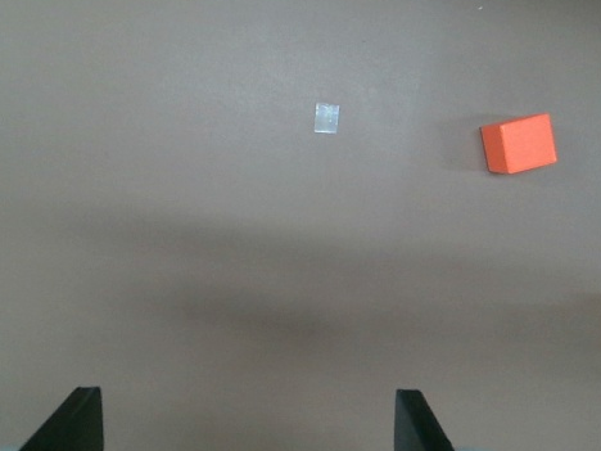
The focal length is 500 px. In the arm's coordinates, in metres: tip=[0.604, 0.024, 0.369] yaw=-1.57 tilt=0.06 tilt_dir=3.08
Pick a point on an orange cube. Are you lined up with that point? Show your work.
Orange cube: pixel (518, 145)
Going straight down, the gripper lands at: (273, 218)
Gap right in the image ≈ 0.241 m
Gap up in the image ≈ 0.075 m
Image right, in the arm's axes = (cos(yaw), sin(yaw)) = (cos(-1.57), sin(-1.57)) = (0.001, -1.000)
Image up, in the arm's axes = (-sin(yaw), cos(yaw)) = (1.000, 0.001)
Move = gap right × image right + gap up × image up = 0.241 × (0.001, -1.000) + 0.075 × (1.000, 0.001) = (0.075, -0.241) m
Target = tip + move = (0.604, 0.024) + (0.075, -0.241) = (0.679, -0.217) m
Length of the move = √(0.075² + (-0.241)²) = 0.252 m
Lined up (within 0.02 m)? 0.252 ≥ 0.02, so no
